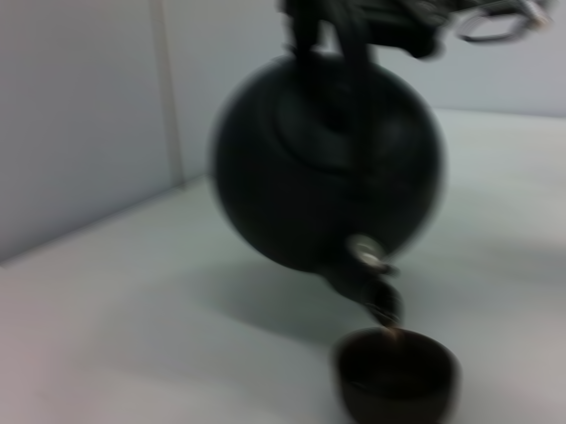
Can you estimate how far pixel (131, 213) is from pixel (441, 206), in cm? 26.1
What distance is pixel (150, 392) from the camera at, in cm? 27.4
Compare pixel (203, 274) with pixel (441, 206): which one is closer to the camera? pixel (203, 274)
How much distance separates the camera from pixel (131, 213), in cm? 49.6
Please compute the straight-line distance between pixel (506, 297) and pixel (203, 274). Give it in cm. 18.9
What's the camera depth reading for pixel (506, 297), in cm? 34.0
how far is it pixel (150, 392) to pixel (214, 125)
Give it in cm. 34.4
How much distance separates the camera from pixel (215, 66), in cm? 55.7
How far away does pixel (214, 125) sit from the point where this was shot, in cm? 57.1
